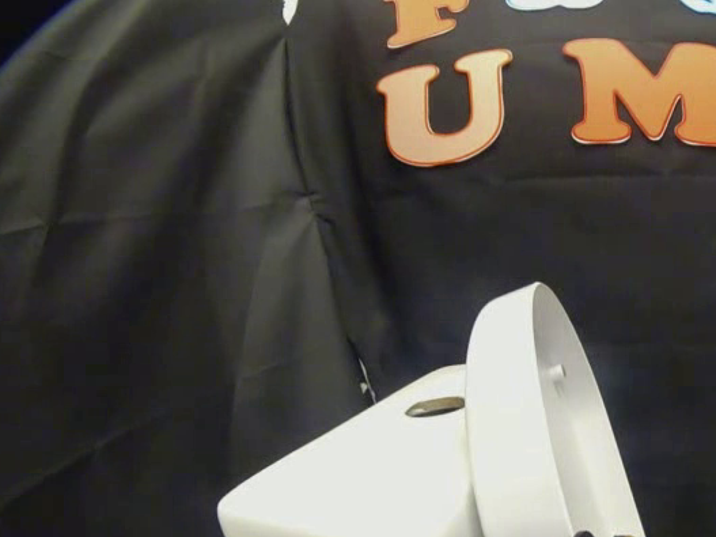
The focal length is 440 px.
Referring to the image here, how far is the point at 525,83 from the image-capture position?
0.879 meters

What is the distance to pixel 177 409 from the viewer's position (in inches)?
32.62

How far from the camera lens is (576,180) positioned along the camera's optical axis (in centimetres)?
82.8

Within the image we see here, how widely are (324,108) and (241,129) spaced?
215 millimetres

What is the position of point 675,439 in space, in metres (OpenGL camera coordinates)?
(0.672, -0.412, -0.708)

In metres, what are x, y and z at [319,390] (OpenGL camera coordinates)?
(-0.100, -0.319, -1.025)

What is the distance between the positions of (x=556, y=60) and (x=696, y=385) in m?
0.898

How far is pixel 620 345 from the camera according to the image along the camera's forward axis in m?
0.780

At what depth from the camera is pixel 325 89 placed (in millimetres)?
1110

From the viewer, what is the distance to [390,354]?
1.044 m

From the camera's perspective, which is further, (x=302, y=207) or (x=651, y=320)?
(x=302, y=207)

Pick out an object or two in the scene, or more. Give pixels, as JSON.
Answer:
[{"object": "toilet lid", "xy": [534, 476]}, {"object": "black cloth", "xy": [98, 272]}]

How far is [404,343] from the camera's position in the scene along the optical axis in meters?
1.029

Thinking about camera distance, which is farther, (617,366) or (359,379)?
(359,379)

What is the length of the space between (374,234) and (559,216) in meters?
0.421

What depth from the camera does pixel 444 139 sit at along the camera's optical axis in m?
0.964

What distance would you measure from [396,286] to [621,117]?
25.87 inches
